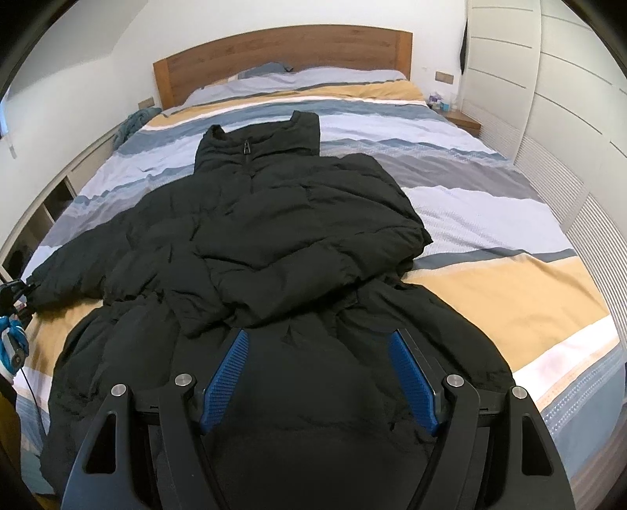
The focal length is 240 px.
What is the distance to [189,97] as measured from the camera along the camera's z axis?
1.151m

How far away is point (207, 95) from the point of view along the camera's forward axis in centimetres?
110.1

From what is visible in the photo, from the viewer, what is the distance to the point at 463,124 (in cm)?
121.3

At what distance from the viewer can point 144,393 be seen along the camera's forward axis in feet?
0.205

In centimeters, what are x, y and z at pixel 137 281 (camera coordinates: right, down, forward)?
(-23.2, 1.9, 24.4)

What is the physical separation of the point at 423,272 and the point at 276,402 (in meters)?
0.244

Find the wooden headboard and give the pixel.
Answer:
(282,51)

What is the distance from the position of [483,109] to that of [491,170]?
1251mm

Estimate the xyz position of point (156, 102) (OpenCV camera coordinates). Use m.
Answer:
(-1.292, -1.306, 1.249)

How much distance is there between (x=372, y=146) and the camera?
1.844 ft

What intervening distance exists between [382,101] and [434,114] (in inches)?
10.65

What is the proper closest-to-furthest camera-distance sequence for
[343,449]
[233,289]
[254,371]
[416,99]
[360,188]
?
[343,449] < [254,371] < [233,289] < [360,188] < [416,99]

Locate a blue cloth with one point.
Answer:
(131, 122)

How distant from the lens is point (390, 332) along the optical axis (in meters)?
0.201

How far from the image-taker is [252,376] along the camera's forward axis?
0.164 m

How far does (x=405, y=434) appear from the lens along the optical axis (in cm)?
14.5

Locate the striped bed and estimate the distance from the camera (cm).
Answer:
(510, 294), 26.7 cm

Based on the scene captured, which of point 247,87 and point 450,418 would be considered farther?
point 247,87

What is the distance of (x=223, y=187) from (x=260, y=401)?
1.191 ft

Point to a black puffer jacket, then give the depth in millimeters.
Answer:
(274, 235), 231 millimeters

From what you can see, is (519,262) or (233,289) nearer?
(233,289)
